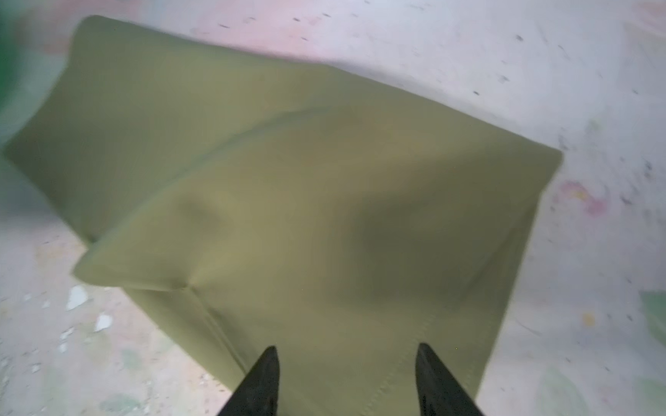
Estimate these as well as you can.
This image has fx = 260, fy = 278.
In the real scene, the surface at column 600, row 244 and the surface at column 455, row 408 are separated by 16.3 cm, point to point.
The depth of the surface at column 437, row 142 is 18.0 cm.
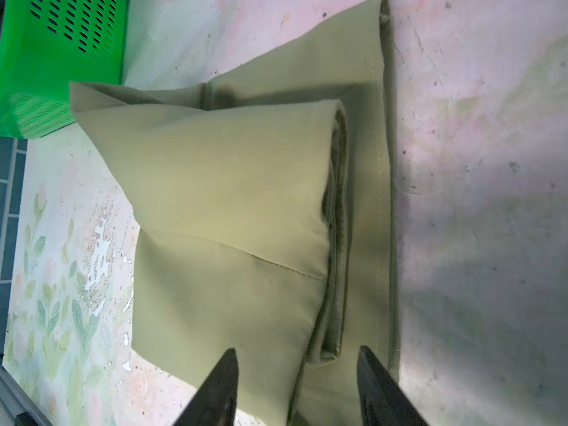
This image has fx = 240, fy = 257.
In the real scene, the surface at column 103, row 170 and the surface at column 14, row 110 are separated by 11.3 cm, point to point.
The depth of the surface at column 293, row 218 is 12.3 cm.
